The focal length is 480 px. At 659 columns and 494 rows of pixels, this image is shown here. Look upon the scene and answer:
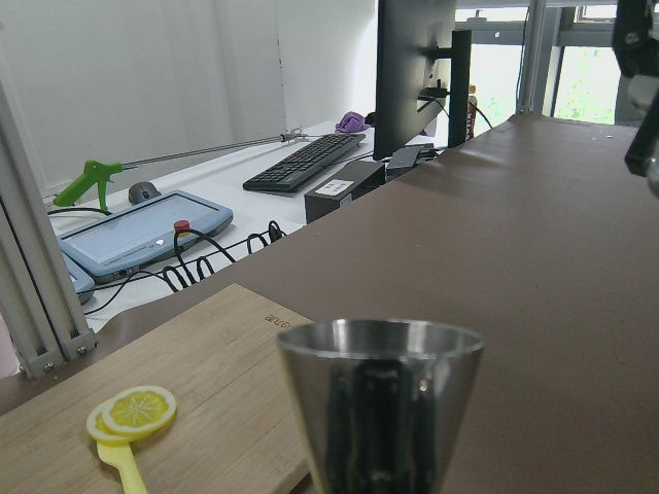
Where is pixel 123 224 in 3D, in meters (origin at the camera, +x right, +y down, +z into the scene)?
(-0.420, -0.050, 0.970)

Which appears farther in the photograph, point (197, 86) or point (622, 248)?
point (197, 86)

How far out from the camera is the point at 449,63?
3.733ft

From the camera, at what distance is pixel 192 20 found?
237.8cm

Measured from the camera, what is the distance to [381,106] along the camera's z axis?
862 millimetres

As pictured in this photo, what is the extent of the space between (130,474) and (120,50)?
8.041ft

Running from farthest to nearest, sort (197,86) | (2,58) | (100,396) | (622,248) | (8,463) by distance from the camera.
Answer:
(197,86) → (2,58) → (622,248) → (100,396) → (8,463)

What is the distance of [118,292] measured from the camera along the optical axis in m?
0.784

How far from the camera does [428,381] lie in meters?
0.130

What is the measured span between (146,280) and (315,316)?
399 millimetres

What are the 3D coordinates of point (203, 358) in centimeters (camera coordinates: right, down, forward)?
(-12.3, 10.6, 46.4)

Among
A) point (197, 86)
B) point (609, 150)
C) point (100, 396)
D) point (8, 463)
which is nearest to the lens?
point (8, 463)

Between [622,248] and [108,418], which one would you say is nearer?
[108,418]

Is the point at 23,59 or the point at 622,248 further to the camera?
the point at 23,59

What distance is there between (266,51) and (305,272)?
190.3cm

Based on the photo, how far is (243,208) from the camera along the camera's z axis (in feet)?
3.521

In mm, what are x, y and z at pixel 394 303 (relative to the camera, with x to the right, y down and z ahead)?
(75, 62, 556)

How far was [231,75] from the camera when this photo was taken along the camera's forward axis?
2414 millimetres

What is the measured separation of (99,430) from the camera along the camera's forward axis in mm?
376

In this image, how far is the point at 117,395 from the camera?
41.2 centimetres

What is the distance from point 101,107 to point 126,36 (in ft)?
1.201

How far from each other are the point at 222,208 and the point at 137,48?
1.817 meters

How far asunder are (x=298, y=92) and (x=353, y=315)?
201.8cm
